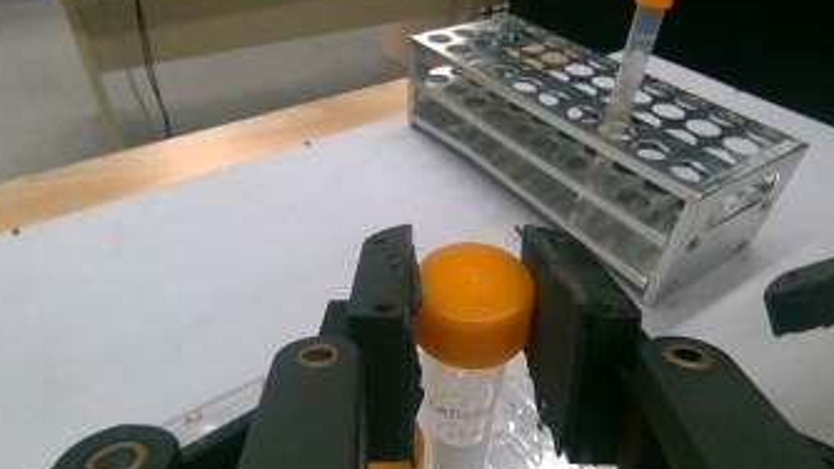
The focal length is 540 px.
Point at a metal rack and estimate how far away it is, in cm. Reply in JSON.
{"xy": [660, 190], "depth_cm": 27.7}
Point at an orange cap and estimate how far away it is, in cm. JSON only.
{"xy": [480, 335], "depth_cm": 9.3}
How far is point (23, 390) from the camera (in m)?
0.243
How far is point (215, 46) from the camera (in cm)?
143.1
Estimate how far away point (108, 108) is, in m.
1.422
